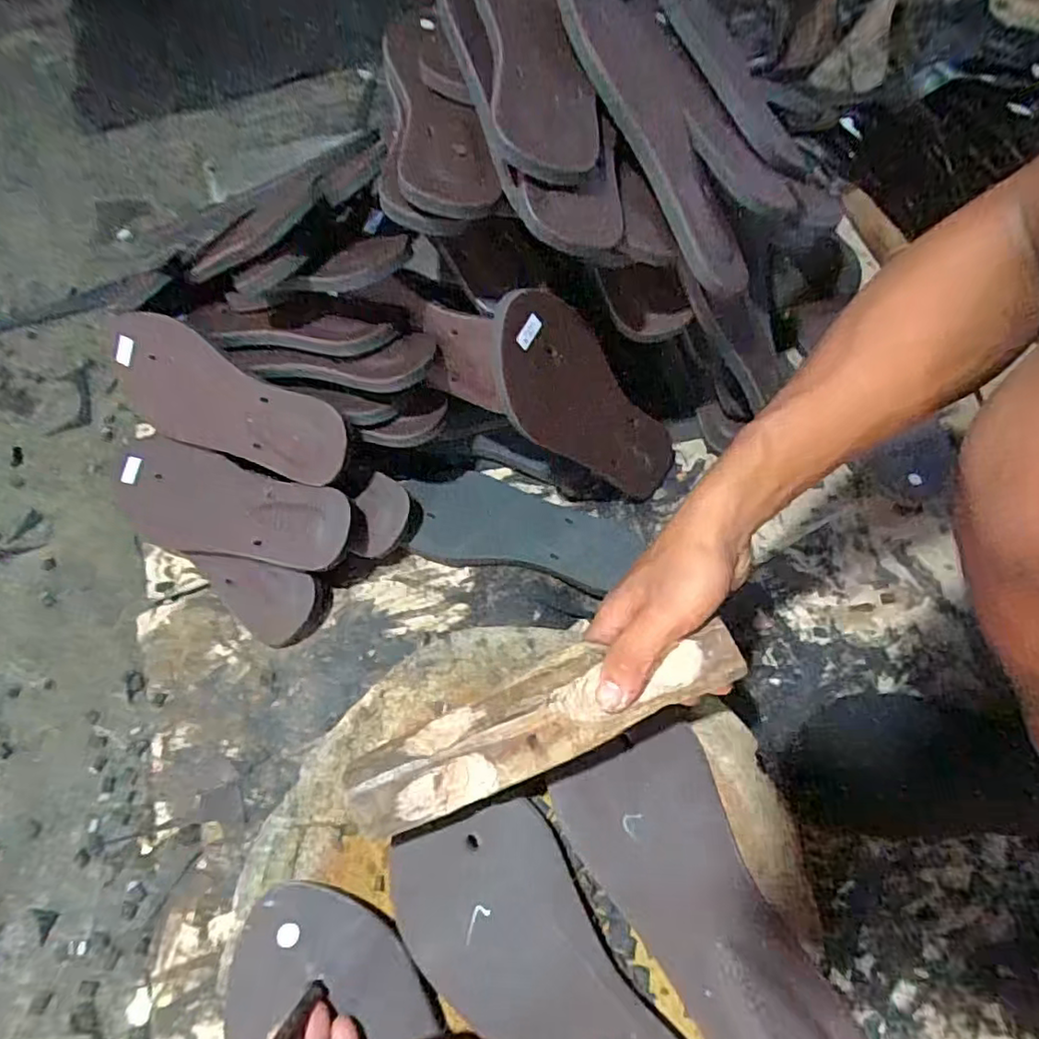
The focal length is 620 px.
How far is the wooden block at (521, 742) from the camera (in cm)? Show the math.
Edges: (347, 804), (728, 632)
Actual span ≈ 24.7 cm
Apparent span = √((728 − 347)² + (804 − 632)²) = 418 px
Depth = focal length × actual span / apparent span = 620 × 24.7 / 418 = 36.6 cm
